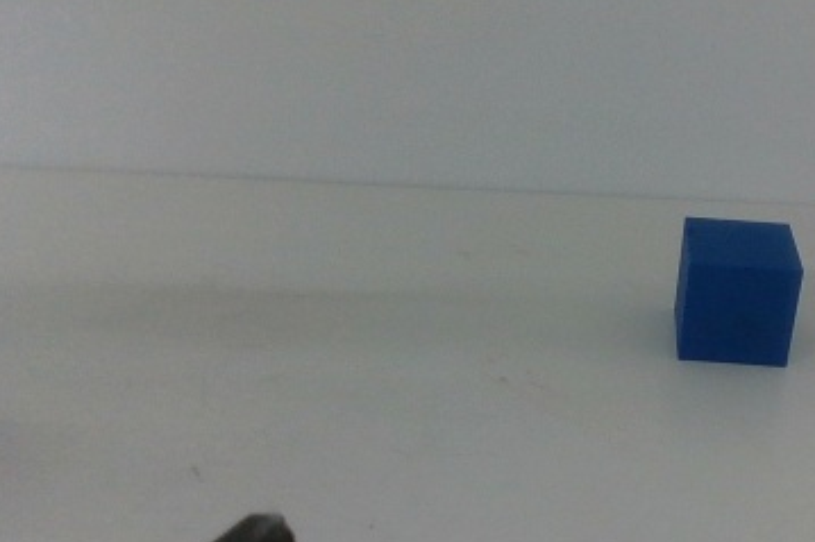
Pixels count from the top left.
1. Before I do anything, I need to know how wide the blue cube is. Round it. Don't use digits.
Five centimetres
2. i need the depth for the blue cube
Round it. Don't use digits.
Forty-five centimetres
